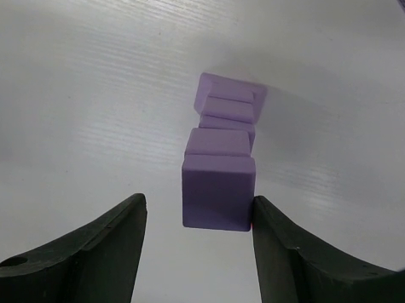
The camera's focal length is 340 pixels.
Q: Relative to my fingertips, how far to the side is the top block located at (218,192) in cm? Roughly is fine.
A: 1 to the right
